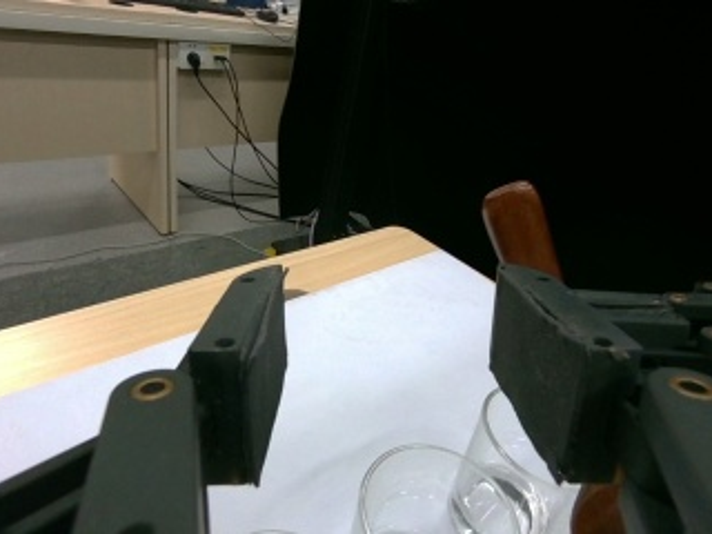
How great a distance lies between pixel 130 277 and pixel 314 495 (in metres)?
1.430

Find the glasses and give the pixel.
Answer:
[426, 501]

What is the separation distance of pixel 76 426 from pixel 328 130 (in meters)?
1.383

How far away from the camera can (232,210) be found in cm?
206.5

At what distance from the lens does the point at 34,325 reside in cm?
40.6

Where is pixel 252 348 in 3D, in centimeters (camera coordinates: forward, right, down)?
(7.5, -1.6, 1.3)

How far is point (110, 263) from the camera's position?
1.586 meters

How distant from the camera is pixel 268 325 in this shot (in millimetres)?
83

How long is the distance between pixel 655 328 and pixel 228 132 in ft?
5.700

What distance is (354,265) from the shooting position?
584 millimetres

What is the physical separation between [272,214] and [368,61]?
33.74 inches

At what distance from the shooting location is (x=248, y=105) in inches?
67.23

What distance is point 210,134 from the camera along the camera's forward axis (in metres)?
1.685

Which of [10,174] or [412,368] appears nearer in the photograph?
[412,368]

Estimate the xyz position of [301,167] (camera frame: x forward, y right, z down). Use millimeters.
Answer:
(1630, -185, -335)

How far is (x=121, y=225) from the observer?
1.808m

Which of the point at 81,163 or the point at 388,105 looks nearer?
the point at 388,105

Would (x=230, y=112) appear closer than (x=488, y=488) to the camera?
No
